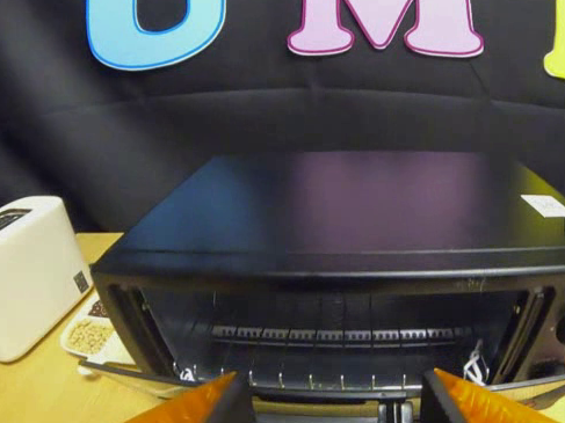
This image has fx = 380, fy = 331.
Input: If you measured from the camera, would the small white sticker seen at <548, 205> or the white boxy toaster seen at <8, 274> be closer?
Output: The small white sticker.
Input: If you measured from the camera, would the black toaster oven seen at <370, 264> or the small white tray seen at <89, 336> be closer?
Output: The black toaster oven.
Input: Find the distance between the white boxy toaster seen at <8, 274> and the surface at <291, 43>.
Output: 58.8 centimetres.
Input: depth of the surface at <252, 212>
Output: 25.6 centimetres.
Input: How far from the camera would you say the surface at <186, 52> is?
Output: 61.9 centimetres.
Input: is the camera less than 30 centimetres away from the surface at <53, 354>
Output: No.
